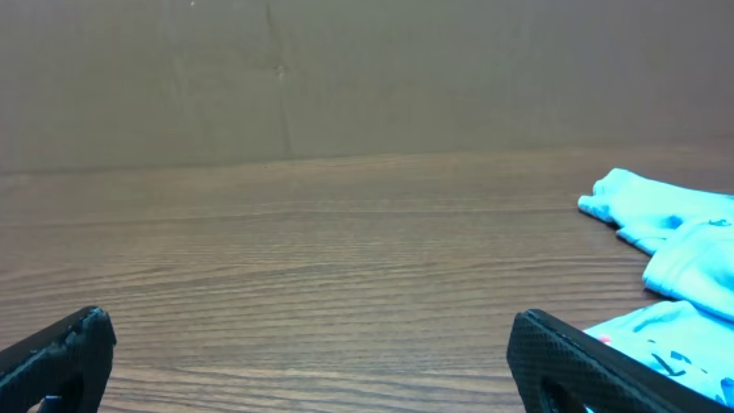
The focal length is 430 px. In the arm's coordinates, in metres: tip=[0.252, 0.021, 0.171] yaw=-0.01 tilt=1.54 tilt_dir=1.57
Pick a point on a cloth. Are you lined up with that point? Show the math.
Cloth: pixel (675, 334)
Going straight down, the gripper lands: below the image
Offset right in the image ≈ 0.229 m
Offset up in the image ≈ 0.140 m
Image right, in the arm's axes = (cos(yaw), sin(yaw)) = (cos(-0.01), sin(-0.01)) = (1.000, -0.010)
Image up, in the arm's axes = (-sin(yaw), cos(yaw)) = (0.010, 1.000)
Move = offset right × image right + offset up × image up = 0.229 × (1.000, -0.010) + 0.140 × (0.010, 1.000) = (0.230, 0.138) m
New position = tip + move = (0.252, 0.021) + (0.230, 0.138) = (0.482, 0.159) m
Length of the move = √(0.230² + 0.138²) = 0.268 m
Lined up (within 0.02 m)? 0.268 ≥ 0.02, so no
